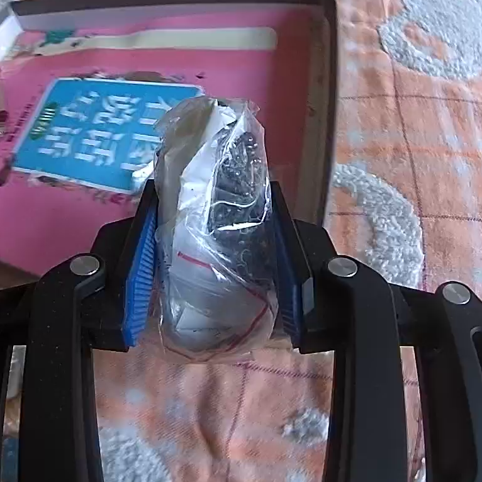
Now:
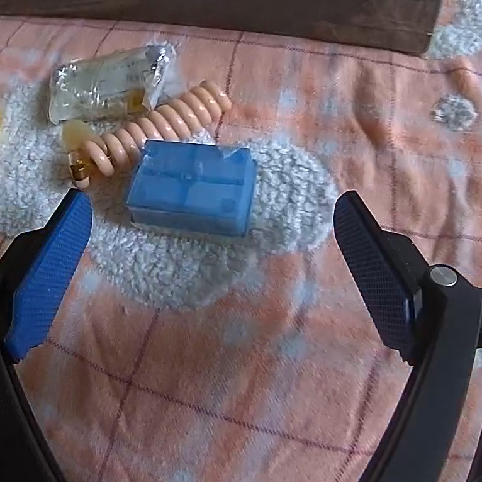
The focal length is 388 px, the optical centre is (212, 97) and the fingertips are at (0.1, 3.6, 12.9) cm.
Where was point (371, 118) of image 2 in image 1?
[211, 430]
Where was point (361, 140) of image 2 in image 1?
[200, 446]
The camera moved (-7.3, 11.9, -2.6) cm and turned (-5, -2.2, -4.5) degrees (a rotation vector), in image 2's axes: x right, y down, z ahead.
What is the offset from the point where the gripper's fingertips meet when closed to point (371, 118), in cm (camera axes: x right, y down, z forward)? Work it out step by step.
Same point in image 1: (211, 430)
Lens distortion: too large to triangulate
Depth ≈ 15.5 cm
Right of the camera ≈ 6.8 cm
Down from the camera ≈ 0.9 cm
From the fingertips = (right, down, depth) - fingertips = (6.8, 0.9, 15.5) - (0.1, 3.6, 12.9) = (6.7, -2.7, 2.6) cm
Would the fingertips close on that exact spot? no
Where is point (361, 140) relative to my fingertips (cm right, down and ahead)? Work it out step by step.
Same point in image 1: (200, 446)
Lens distortion: too large to triangulate
Depth ≈ 15.1 cm
Right of the camera ≈ 6.2 cm
Down from the camera ≈ 1.8 cm
From the fingertips = (right, down, depth) - fingertips = (6.2, 1.8, 15.1) - (0.1, 3.6, 12.9) = (6.1, -1.8, 2.2) cm
Would the fingertips close on that exact spot? no
